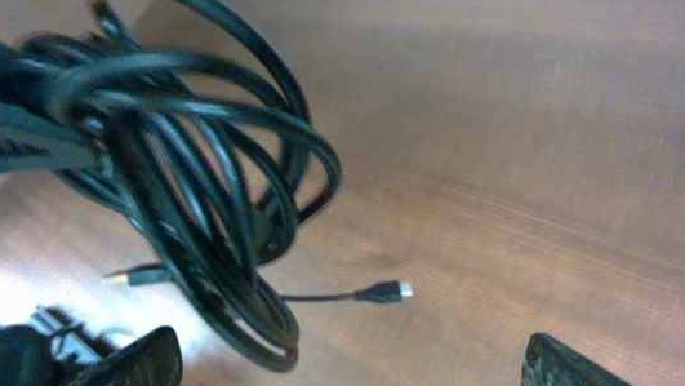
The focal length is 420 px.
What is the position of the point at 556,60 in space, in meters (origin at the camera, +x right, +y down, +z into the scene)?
(0.260, -0.161, 0.500)

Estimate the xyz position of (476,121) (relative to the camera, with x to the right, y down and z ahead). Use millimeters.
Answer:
(162, -85, 501)

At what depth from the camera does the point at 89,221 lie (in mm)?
686

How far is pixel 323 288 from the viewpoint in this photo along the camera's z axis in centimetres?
47.3

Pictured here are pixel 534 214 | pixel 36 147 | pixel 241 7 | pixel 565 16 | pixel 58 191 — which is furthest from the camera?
pixel 241 7

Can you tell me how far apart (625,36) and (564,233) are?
0.26 metres

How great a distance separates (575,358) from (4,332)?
19.82 inches

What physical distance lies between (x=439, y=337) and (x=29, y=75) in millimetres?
373

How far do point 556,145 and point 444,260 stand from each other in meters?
0.18

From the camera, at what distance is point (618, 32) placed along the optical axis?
48.6 cm

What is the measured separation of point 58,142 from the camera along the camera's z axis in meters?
0.14

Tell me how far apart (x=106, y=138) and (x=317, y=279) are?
14.04 inches

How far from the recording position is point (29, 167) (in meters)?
0.16

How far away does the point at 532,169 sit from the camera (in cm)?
44.6

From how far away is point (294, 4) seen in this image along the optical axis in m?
0.76

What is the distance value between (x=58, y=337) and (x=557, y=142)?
2.180 ft

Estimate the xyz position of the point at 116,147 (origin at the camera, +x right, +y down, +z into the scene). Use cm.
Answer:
(-7.8, -1.6, 14.6)

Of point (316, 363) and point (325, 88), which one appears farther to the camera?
point (325, 88)

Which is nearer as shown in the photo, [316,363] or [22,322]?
[316,363]

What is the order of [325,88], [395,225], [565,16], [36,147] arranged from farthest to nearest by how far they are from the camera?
[325,88]
[565,16]
[395,225]
[36,147]

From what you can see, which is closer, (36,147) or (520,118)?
(36,147)

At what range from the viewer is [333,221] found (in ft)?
1.68

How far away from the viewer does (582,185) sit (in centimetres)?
41.8
